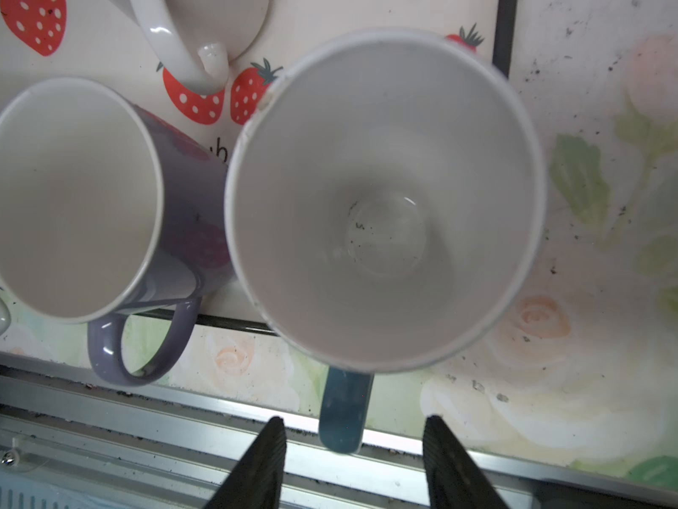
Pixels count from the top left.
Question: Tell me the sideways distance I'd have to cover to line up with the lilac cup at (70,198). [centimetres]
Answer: Approximately 13.7 centimetres left.

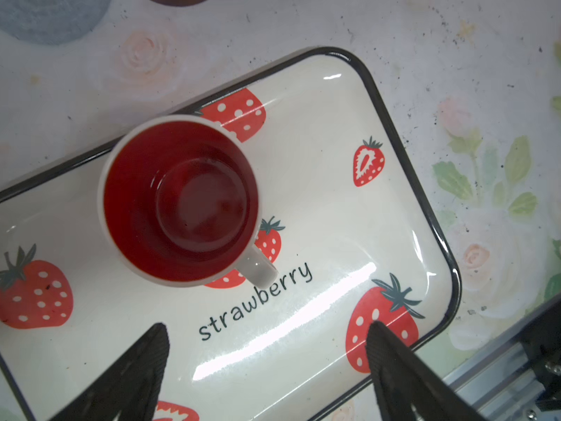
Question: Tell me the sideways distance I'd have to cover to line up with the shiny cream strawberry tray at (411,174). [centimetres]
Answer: Approximately 13.5 centimetres right.

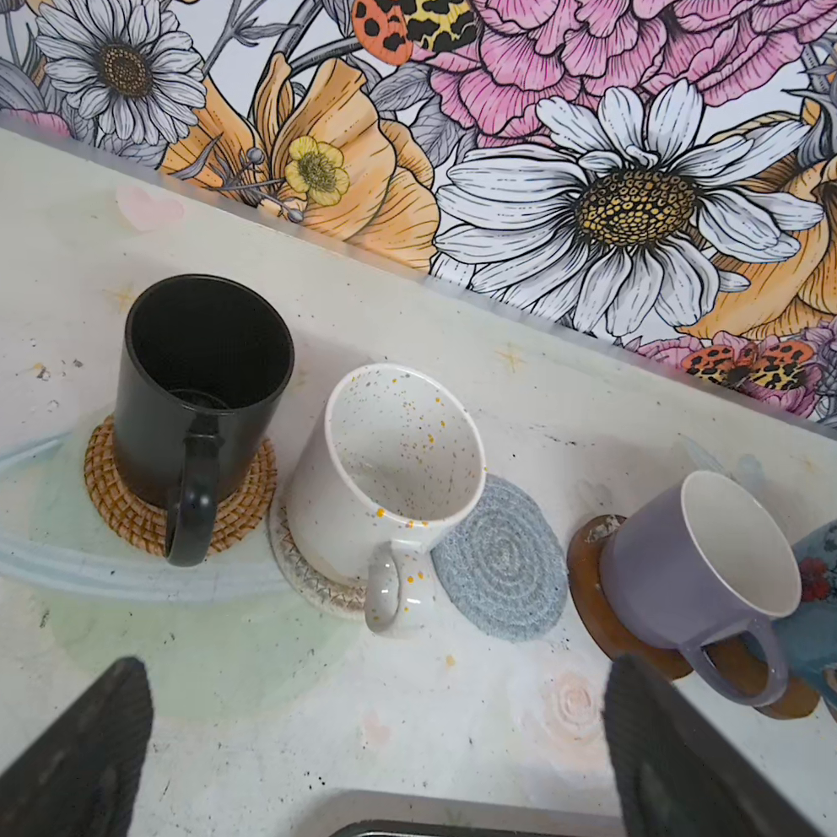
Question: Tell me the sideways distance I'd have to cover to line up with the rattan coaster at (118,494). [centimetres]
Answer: Approximately 14.1 centimetres left.

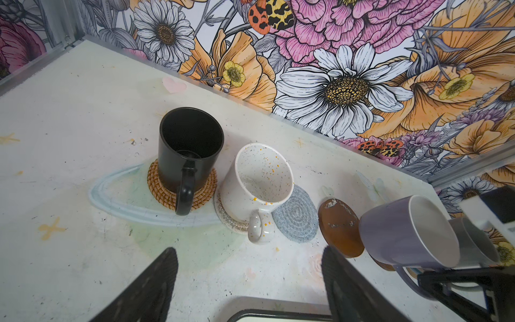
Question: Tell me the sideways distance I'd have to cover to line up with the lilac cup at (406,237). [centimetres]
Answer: Approximately 21.7 centimetres right.

